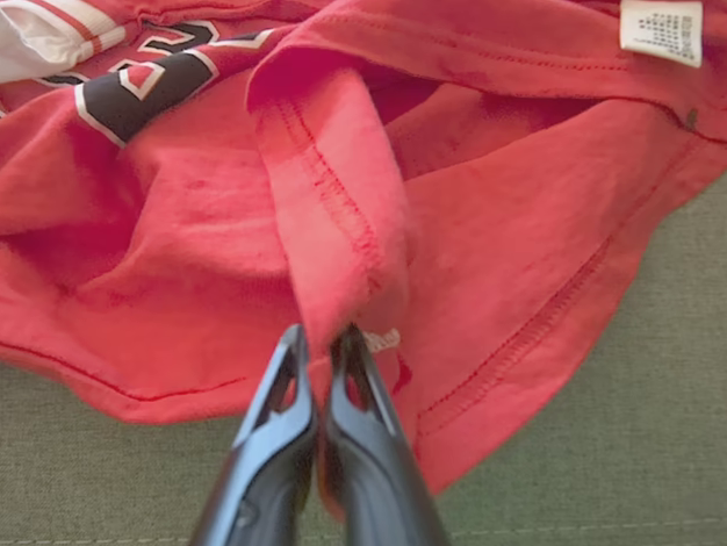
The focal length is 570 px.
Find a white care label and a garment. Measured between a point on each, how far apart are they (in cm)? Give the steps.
White care label: pixel (660, 24), depth ≈ 19.0 cm
Garment: pixel (422, 160), depth ≈ 19.3 cm
Offset across the image ≈ 9.2 cm
Depth offset = 19.3 - 19.0 = 0.3 cm
Straight-line distance = √(offset across the image² + depth offset²) = √(9.2² + 0.3²) = 9.2 cm
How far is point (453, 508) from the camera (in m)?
0.179
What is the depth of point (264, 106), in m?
0.188
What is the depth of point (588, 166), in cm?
17.7
